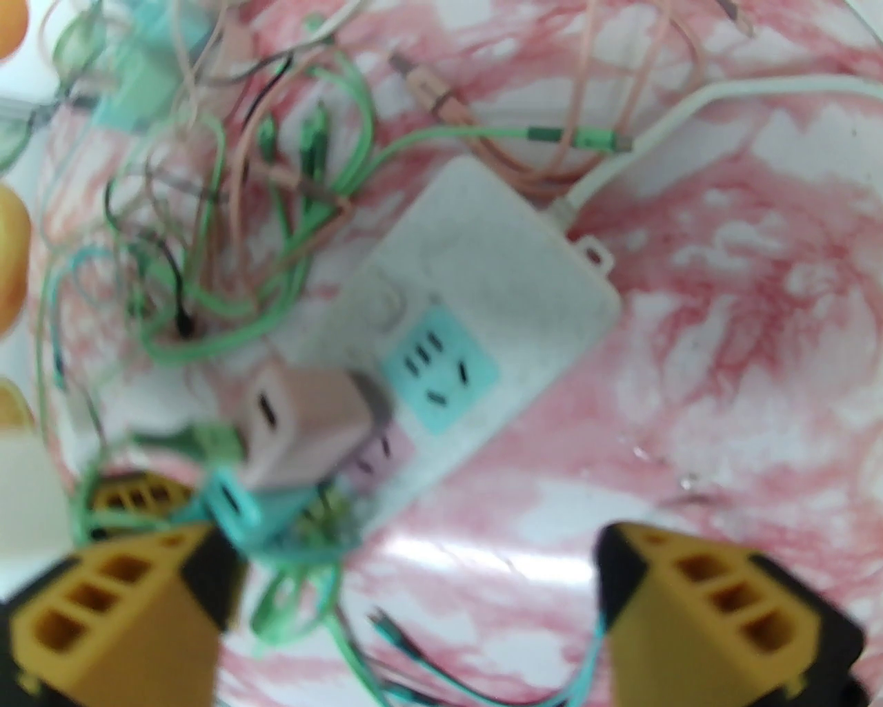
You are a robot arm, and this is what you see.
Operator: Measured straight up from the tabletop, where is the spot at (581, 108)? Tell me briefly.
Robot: Measured up from the tabletop, the spot at (581, 108) is at 0.0 in.
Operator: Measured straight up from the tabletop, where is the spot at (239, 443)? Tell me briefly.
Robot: Relative to the tabletop, the height of the spot at (239, 443) is 3.2 in.
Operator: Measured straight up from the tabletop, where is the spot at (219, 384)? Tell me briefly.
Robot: Relative to the tabletop, the height of the spot at (219, 384) is 0.0 in.
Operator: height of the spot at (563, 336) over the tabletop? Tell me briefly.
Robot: The spot at (563, 336) is 1.2 in above the tabletop.
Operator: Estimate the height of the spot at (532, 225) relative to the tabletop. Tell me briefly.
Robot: The spot at (532, 225) is 1.2 in above the tabletop.
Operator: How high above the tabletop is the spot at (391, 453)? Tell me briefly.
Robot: Measured up from the tabletop, the spot at (391, 453) is at 1.2 in.
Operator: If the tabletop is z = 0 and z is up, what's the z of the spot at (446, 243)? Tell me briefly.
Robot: Measured up from the tabletop, the spot at (446, 243) is at 1.2 in.
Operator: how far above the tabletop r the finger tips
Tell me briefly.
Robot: The tool tip's height over the tabletop is 3.7 in.
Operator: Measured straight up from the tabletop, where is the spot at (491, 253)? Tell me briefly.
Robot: Relative to the tabletop, the height of the spot at (491, 253) is 1.2 in.
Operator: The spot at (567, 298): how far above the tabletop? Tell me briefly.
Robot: The spot at (567, 298) is 1.2 in above the tabletop.
